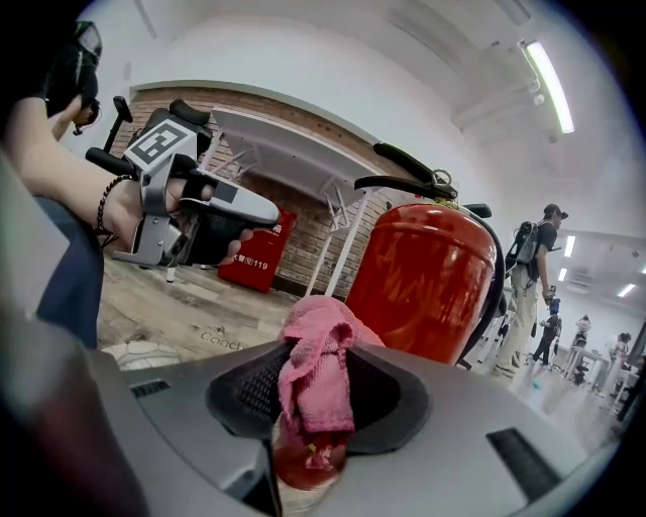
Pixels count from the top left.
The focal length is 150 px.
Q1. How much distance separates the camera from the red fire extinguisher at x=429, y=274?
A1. Roughly 3.6 in.

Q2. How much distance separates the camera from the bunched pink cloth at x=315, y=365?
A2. Roughly 3.0 in.

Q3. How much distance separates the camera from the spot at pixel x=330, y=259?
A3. Roughly 46.2 in.

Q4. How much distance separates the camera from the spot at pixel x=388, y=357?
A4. Roughly 2.6 in.

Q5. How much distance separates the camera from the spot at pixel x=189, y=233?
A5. Roughly 5.5 in.

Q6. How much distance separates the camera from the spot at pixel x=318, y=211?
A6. Roughly 43.3 in.

